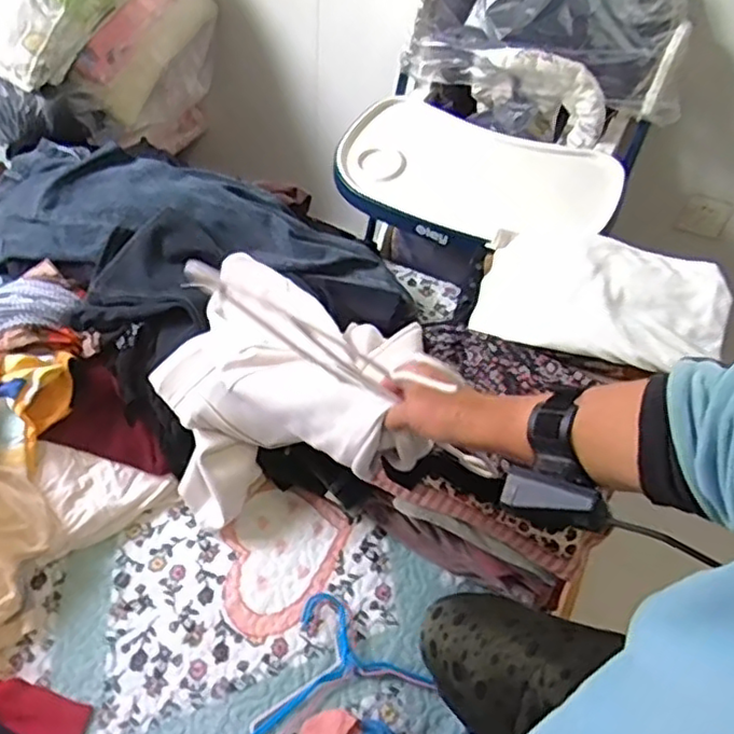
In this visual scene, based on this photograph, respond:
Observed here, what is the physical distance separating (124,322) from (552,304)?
2.099 feet

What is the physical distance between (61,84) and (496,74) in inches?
36.55

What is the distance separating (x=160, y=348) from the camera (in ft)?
3.26

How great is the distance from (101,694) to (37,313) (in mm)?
591

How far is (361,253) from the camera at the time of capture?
128.3cm

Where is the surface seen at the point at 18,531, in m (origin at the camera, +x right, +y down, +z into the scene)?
(-0.462, 0.219, 0.859)

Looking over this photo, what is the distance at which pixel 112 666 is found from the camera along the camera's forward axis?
84.3cm

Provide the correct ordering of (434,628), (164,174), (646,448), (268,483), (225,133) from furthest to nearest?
(225,133) > (164,174) > (268,483) > (434,628) > (646,448)

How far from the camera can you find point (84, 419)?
97.9 cm

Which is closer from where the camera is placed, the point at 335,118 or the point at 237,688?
the point at 237,688

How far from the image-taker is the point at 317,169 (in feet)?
6.04

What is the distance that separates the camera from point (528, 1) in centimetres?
127.8

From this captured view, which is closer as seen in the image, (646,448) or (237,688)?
(646,448)

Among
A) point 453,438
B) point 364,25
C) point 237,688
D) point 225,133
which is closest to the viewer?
point 453,438

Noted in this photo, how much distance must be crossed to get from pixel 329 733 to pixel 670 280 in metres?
0.74

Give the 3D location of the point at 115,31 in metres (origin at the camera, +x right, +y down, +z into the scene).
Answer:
(-0.566, -0.753, 1.483)

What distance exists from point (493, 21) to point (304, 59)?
572 mm

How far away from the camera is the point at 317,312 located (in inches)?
37.29

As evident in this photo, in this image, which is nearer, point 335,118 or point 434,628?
point 434,628

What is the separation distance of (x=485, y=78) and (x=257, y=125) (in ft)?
2.49

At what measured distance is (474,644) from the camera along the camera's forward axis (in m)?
0.68

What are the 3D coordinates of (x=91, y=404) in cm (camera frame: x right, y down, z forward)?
(-41.8, 5.7, 99.0)

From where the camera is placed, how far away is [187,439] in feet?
3.19
